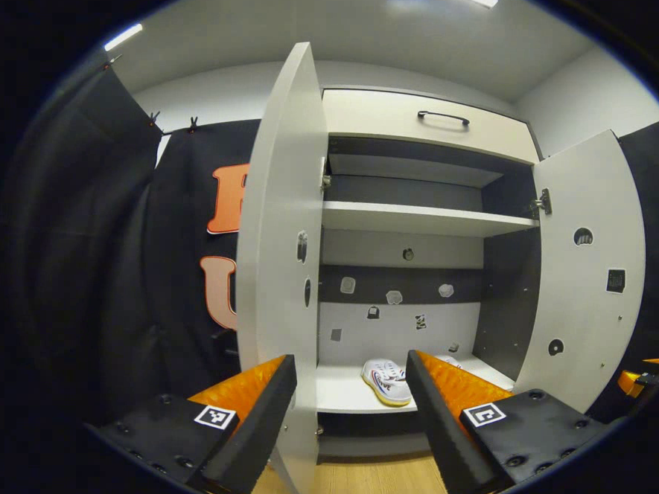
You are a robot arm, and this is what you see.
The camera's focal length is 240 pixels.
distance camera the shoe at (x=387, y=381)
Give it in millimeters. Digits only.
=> 421
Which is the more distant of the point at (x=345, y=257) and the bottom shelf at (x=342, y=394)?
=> point at (x=345, y=257)
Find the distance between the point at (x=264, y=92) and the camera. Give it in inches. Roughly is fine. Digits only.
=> 43
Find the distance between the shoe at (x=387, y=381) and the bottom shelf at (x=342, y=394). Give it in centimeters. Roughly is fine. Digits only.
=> 12
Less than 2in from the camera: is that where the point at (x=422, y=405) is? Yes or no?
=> no
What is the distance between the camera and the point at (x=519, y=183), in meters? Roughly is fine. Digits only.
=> 0.44
